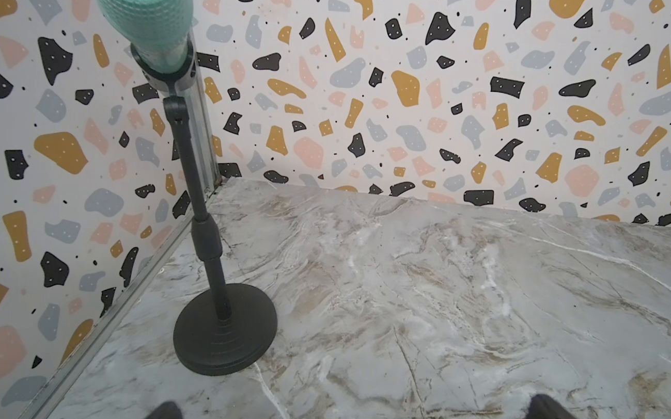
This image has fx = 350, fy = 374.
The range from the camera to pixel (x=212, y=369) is 364 mm.
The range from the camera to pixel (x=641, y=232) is 580 mm.
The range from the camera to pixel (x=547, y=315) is 436 mm.
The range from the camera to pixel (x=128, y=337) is 406 mm.
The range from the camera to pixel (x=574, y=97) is 542 mm.
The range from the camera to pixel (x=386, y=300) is 452 mm.
